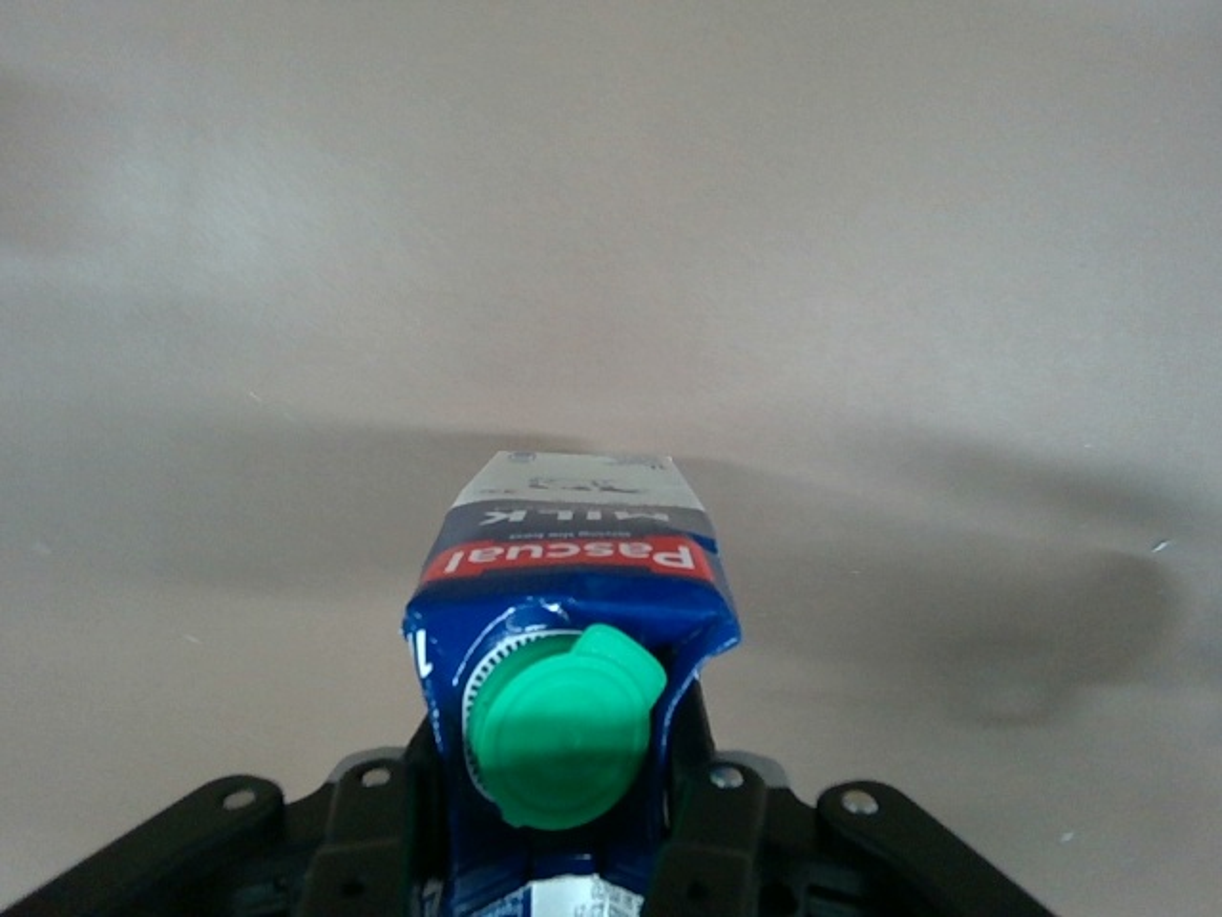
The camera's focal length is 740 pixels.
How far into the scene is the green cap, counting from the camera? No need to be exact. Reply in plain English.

119 millimetres.

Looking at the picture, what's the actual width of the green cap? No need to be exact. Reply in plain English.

It's about 29 millimetres across.

